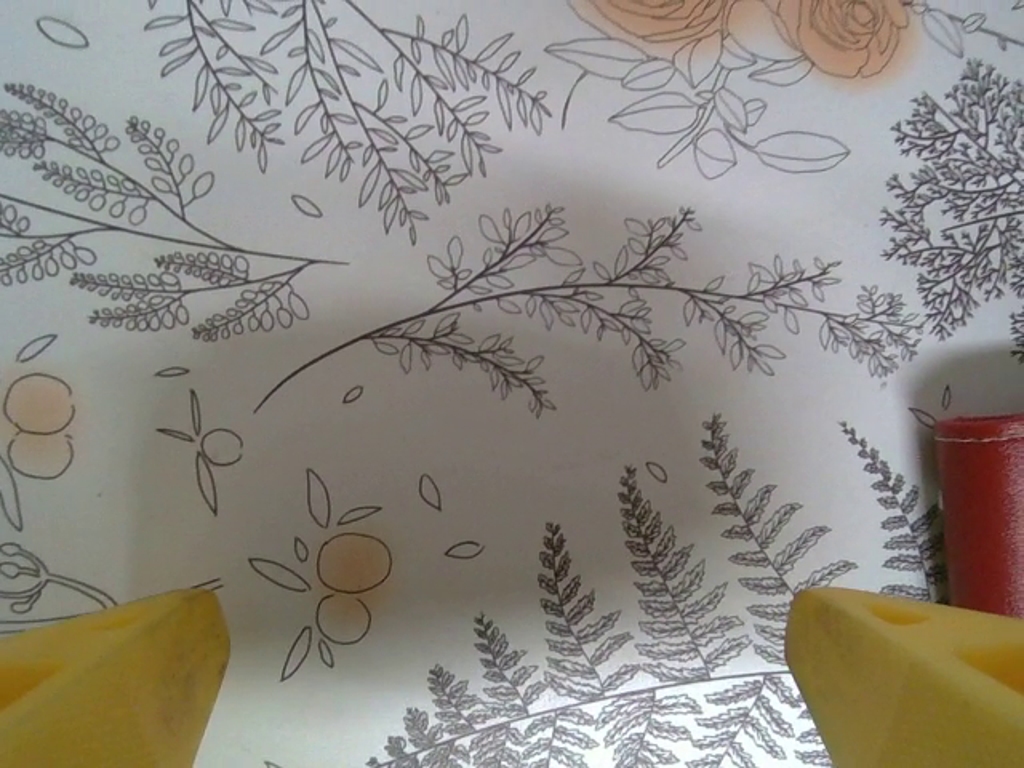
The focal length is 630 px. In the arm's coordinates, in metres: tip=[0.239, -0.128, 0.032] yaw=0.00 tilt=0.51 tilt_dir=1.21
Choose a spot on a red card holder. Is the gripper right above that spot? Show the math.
Red card holder: pixel (980, 514)
Spot straight below the gripper: (506, 574)
Offset right in the image ≈ 0.092 m
Offset up in the image ≈ 0.009 m
Image right, in the arm's axes = (cos(yaw), sin(yaw)) = (cos(0.00), sin(0.00)) = (1.000, 0.000)
Image up, in the arm's axes = (-sin(yaw), cos(yaw)) = (0.000, 1.000)
Move = offset right · image right + offset up · image up = 0.092 · (1.000, 0.000) + 0.009 · (0.000, 1.000) = (0.092, 0.009) m
New position = tip + move = (0.239, -0.128) + (0.092, 0.009) = (0.331, -0.119) m
Length of the move = √(0.092² + 0.009²) = 0.092 m
Lined up (within 0.02 m)? 0.092 ≥ 0.02, so no
